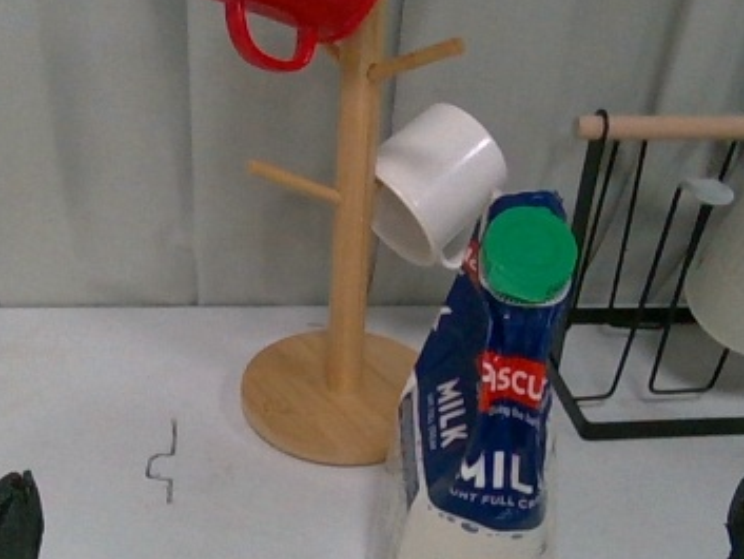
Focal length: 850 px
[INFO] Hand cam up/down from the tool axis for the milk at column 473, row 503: Down
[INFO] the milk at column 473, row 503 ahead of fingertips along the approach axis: 0.14m
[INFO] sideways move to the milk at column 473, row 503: 0.05m right
